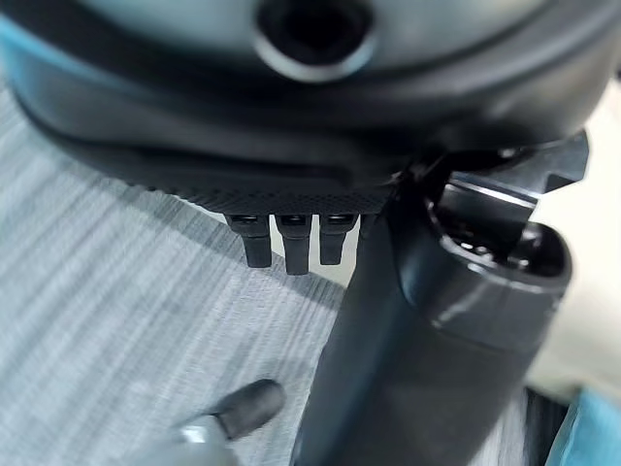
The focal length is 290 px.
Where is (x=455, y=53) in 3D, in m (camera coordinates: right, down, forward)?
(0.019, -0.028, 0.043)

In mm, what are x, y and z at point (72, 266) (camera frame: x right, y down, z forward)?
(-480, 42, 560)

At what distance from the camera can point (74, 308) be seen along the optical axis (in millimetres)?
538

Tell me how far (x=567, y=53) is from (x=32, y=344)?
29.35 inches

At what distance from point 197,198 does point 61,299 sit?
25.63 inches

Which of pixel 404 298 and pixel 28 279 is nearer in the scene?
pixel 404 298

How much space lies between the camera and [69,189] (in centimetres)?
60.6

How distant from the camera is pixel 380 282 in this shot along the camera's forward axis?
0.068 m

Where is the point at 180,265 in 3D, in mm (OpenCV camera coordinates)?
(-284, 42, 582)

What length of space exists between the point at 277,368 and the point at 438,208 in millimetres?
571

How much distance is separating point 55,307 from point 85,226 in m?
0.160

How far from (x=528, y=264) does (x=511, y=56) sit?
1.54 inches

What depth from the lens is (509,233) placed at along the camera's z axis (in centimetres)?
6.2

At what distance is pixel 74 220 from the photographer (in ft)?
1.929

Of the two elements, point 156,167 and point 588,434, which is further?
point 588,434

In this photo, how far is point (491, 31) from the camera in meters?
0.041

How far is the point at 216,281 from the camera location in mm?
578

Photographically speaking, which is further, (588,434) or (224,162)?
(588,434)

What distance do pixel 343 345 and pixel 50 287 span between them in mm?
690

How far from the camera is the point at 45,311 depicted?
1.734 feet

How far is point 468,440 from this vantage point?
0.071m
